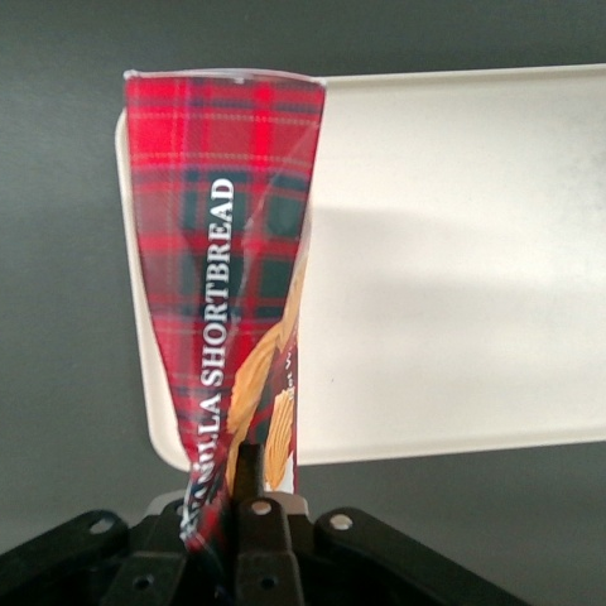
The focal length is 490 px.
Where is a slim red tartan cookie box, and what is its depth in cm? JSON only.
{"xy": [222, 142], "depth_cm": 10.7}
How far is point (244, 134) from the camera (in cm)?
10.7
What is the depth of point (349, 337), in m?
0.35
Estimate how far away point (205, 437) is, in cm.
11.0
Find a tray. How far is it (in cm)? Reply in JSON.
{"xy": [486, 289], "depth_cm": 34.9}
